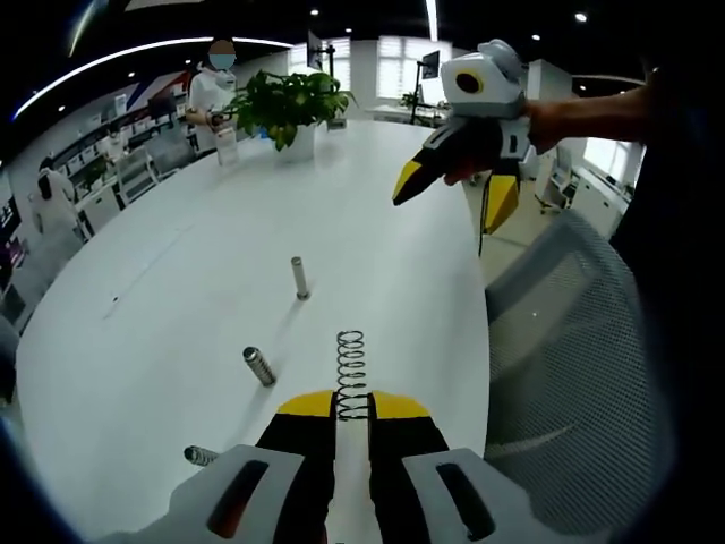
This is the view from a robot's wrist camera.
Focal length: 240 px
How far from the camera would you say point (485, 265) is? No need to be exact. Reply in plain English.
Answer: Point (485, 265) sits about 152 centimetres away.
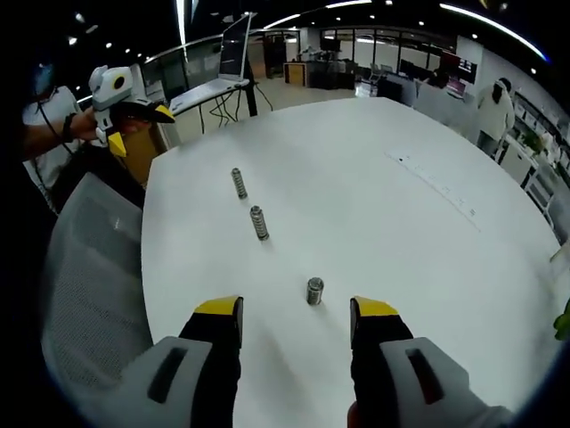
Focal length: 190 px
How far from the camera would you say point (352, 255) is? No need to be exact. Reply in plain English.
Answer: Point (352, 255) sits about 24 centimetres away.
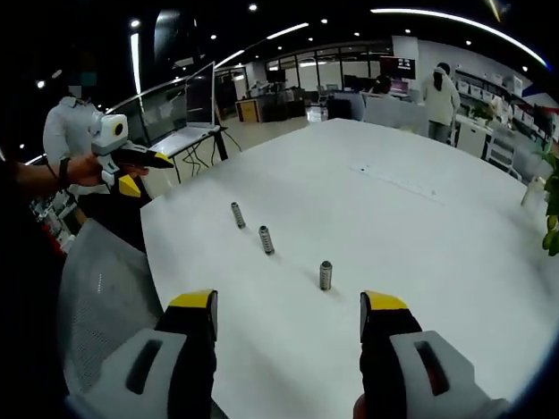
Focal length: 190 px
How far from the camera would you say point (261, 90) is? No need to be exact. Reply in plain English.
Answer: Point (261, 90) sits about 467 centimetres away.
